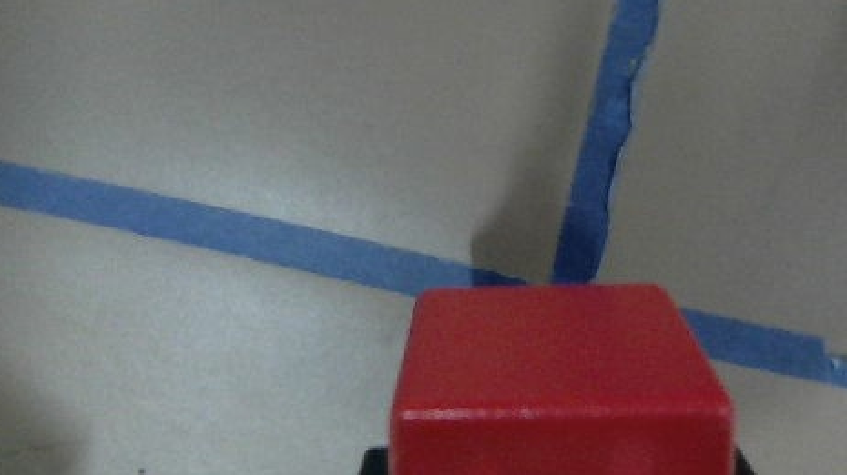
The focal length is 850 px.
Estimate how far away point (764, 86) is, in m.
0.167
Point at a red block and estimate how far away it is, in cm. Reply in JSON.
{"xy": [561, 426], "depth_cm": 12.2}
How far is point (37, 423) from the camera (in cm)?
19.8
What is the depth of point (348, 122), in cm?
17.6
